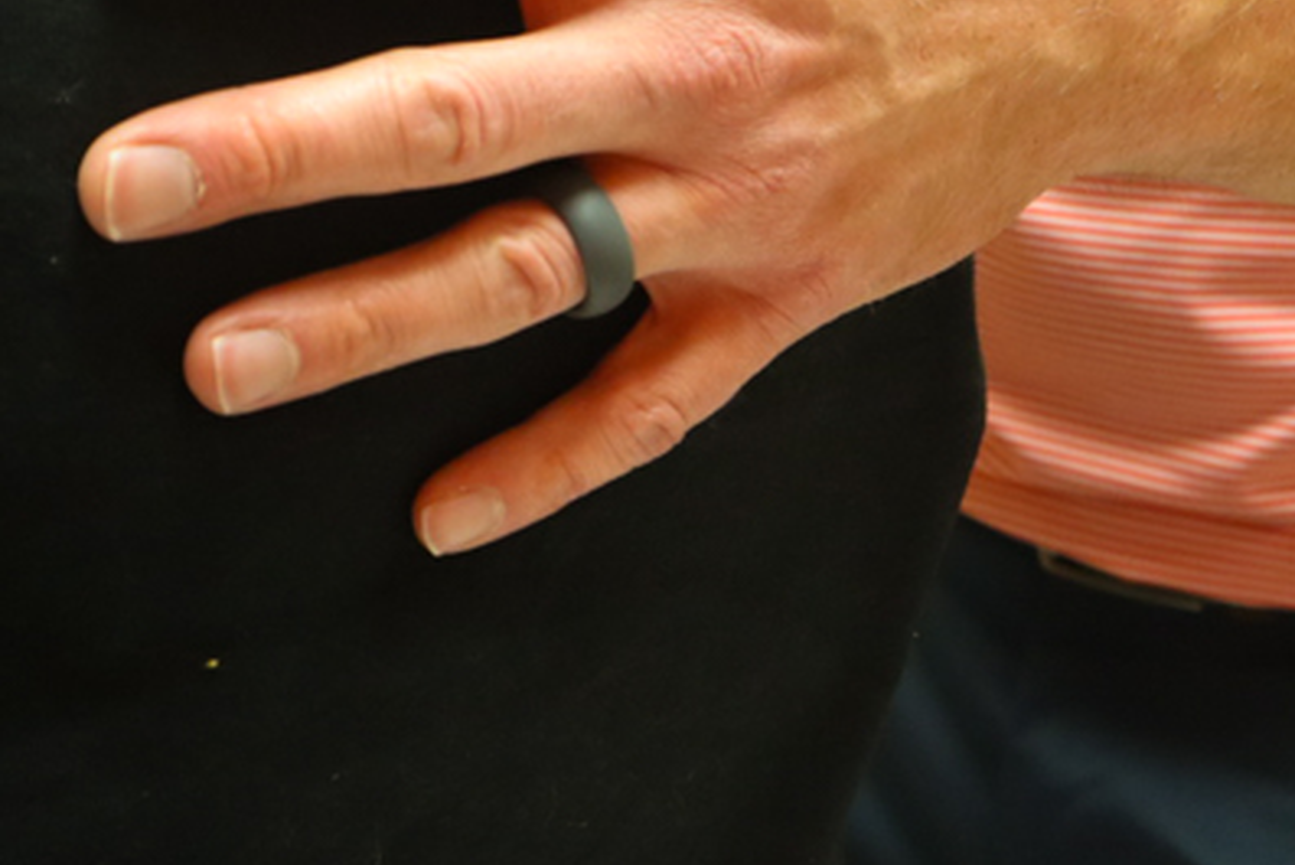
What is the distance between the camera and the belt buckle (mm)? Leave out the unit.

722

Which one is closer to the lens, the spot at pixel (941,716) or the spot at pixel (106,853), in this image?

spot at pixel (106,853)

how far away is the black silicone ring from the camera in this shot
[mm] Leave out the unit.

447

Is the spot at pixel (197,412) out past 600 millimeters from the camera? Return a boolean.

False

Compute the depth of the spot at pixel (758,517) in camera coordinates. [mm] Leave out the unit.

493

